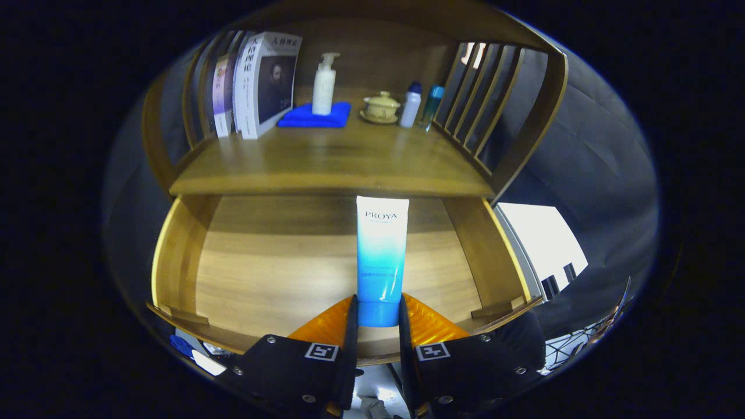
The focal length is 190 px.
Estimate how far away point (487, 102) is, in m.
0.253
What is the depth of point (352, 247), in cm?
30.3
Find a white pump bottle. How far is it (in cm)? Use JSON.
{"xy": [324, 85], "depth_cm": 28.4}
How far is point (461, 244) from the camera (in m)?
0.347
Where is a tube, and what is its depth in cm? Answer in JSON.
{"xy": [381, 256], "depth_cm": 12.5}
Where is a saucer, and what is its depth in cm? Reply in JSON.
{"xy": [379, 120], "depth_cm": 36.1}
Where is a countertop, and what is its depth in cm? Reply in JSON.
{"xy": [332, 163], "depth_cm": 25.1}
